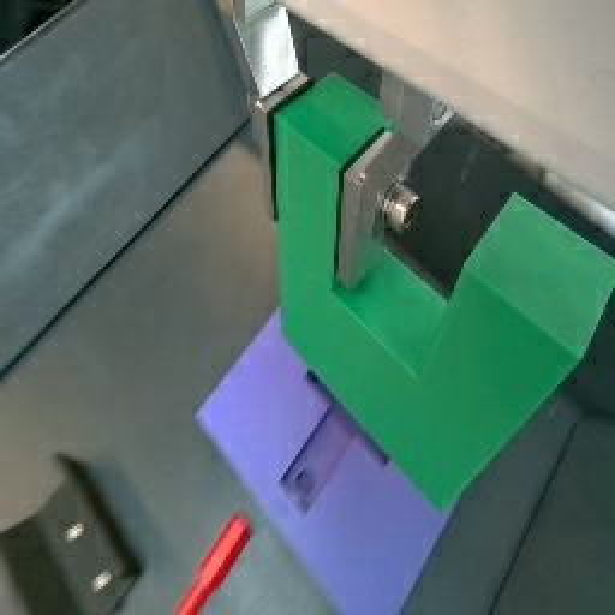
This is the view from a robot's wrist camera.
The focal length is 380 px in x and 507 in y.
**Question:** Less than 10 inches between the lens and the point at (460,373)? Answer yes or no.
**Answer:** yes

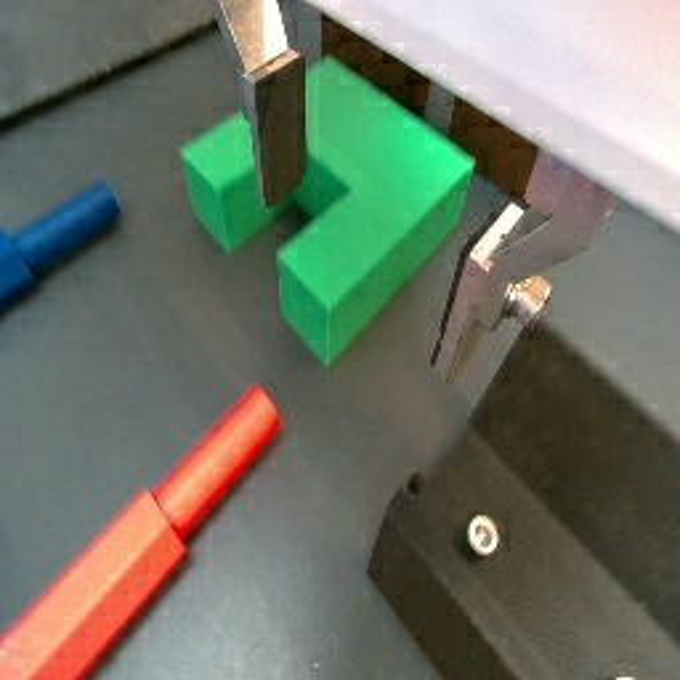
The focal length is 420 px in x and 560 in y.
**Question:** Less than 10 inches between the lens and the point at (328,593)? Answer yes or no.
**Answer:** yes

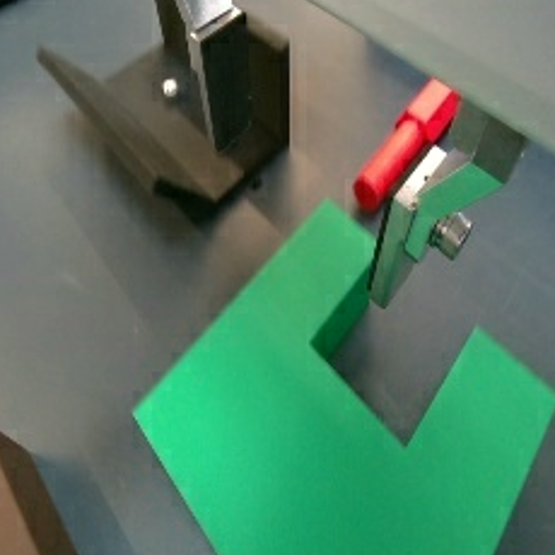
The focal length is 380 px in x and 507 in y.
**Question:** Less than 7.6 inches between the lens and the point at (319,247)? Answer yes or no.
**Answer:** yes

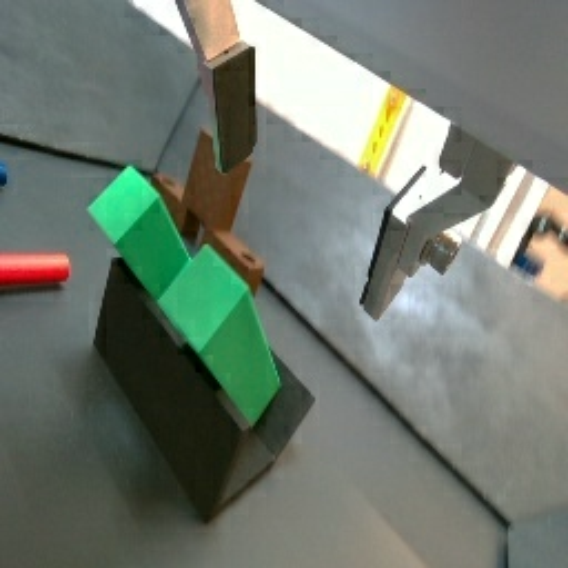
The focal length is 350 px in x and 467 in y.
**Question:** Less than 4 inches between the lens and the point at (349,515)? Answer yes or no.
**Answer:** no

